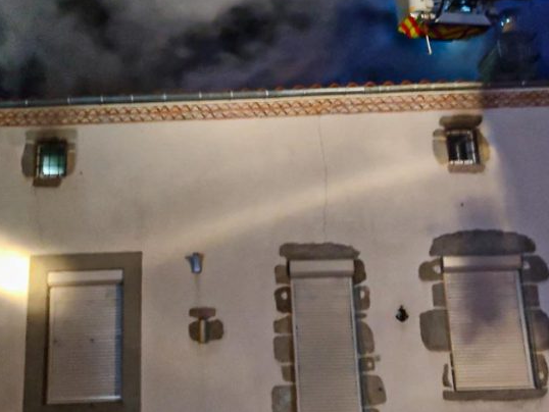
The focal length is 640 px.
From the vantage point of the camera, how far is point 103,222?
8266 millimetres

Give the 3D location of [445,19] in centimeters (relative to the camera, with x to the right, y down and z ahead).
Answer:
(251, -275, 955)

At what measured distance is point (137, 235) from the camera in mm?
8249

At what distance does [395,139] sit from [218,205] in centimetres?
250

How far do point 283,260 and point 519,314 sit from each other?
3.03m

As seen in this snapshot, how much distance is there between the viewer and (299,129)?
8.63m

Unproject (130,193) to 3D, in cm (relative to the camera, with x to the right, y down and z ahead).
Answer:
(-190, -17, 834)

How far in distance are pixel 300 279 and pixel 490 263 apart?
94.6 inches

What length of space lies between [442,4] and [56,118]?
5.76 m

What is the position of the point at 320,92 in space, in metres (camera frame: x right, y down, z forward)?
(0.61, -1.52, 8.55)

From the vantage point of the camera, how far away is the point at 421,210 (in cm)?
844

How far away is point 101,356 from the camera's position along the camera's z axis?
7924mm

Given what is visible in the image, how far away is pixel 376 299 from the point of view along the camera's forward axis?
8204 millimetres

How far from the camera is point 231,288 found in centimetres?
815

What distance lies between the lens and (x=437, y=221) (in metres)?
8.42

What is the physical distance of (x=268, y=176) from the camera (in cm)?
845

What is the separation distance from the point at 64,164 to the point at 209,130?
199cm

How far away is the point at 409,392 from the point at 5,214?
5.58 meters
